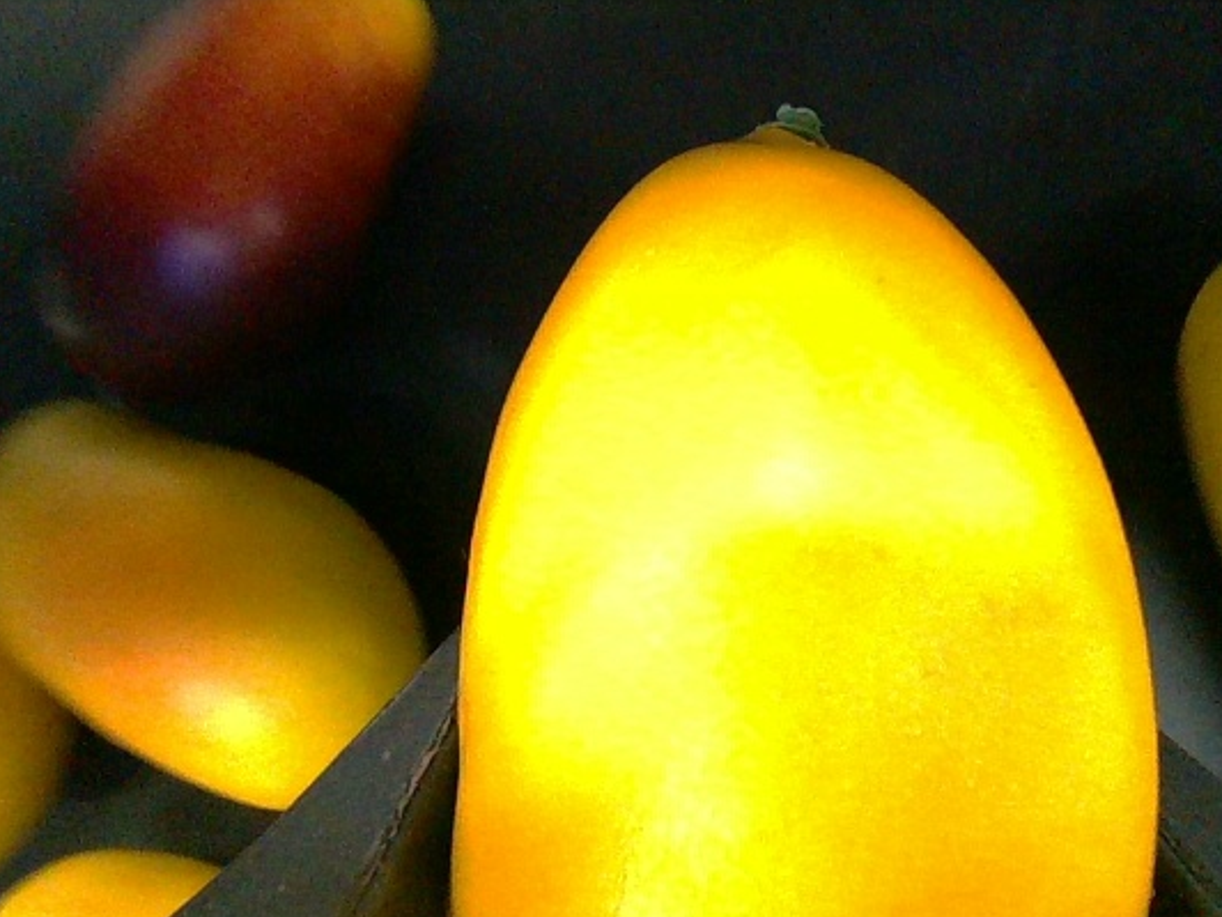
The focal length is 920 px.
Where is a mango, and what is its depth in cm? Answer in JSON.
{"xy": [791, 527], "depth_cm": 6.3}
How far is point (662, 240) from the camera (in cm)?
7.0
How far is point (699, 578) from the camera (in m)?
0.062
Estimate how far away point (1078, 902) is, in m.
0.060
